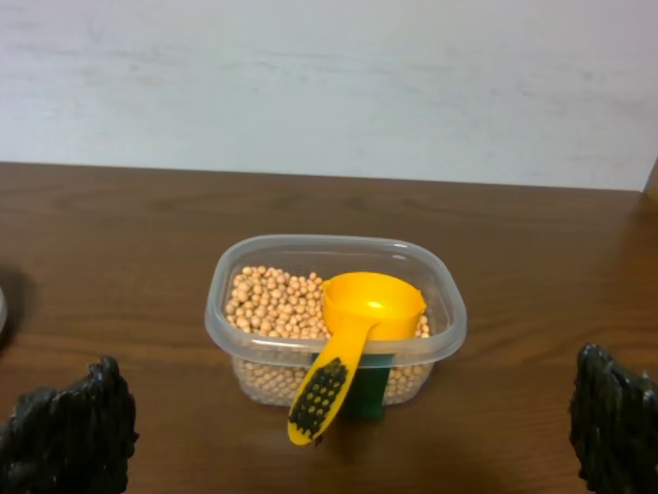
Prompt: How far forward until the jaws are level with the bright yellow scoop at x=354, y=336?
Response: 13.0 centimetres

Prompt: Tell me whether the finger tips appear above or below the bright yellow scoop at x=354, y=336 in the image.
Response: Below

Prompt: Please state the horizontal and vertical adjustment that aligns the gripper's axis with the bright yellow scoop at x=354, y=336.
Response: Right 0.6 centimetres and down 7.6 centimetres

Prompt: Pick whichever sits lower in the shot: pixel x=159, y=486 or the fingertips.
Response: Pixel x=159, y=486

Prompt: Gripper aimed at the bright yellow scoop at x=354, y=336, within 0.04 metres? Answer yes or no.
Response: No

